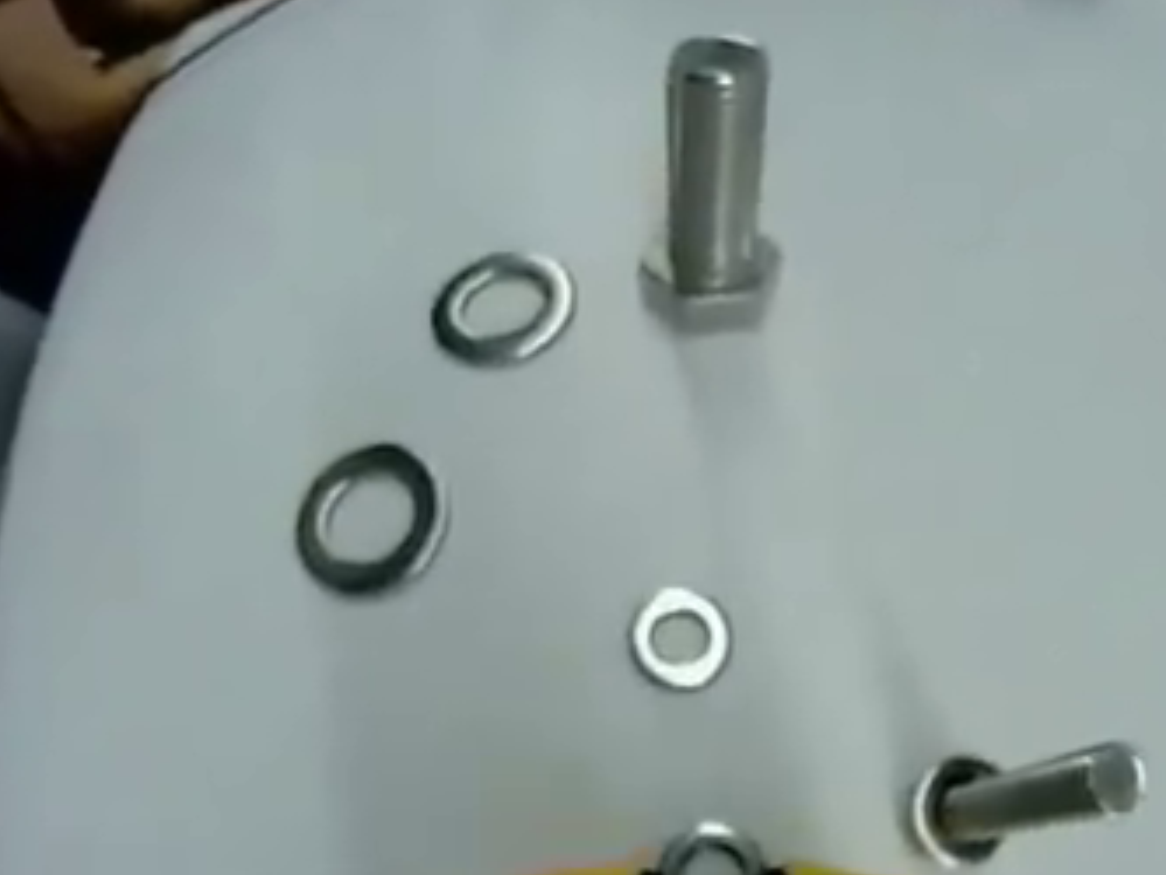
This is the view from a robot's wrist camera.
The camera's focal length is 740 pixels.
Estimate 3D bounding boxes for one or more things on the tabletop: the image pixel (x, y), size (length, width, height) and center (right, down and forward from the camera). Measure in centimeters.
silver metal bolt: [961, 810], [1.8, 1.6, 6.1], [6.1, 5.1, 8.4] cm

